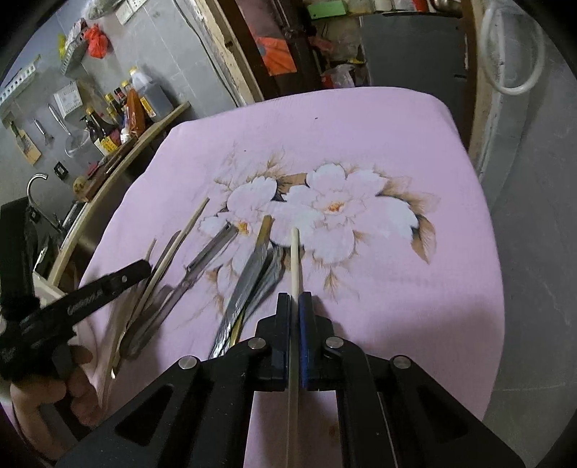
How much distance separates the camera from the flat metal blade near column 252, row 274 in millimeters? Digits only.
144
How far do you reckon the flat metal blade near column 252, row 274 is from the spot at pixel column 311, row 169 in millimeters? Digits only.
104
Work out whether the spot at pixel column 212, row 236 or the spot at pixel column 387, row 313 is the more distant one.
spot at pixel column 212, row 236
